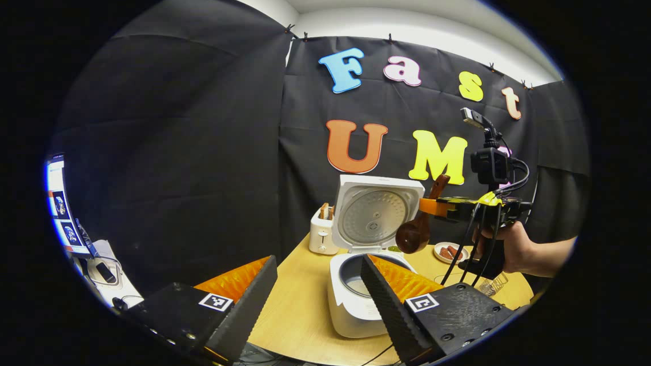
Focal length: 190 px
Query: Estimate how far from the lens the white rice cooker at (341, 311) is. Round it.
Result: Roughly 28 cm from the viewpoint.
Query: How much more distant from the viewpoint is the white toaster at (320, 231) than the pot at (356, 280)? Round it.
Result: Roughly 21 cm.
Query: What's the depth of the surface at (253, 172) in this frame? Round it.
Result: 87 cm.
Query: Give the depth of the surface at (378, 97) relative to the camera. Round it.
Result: 90 cm.
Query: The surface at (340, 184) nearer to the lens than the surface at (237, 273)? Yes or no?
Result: no
